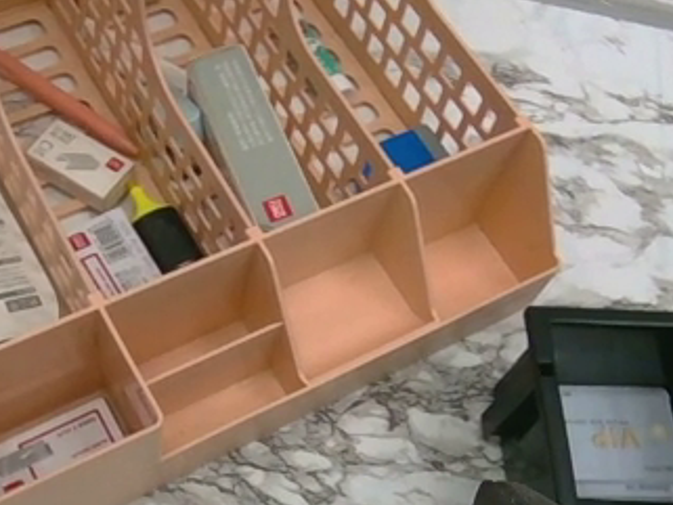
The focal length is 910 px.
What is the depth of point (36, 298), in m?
0.475
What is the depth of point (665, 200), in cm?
56.9
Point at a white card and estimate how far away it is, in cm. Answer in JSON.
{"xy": [619, 443], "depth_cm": 48.6}
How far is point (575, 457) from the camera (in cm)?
48.1
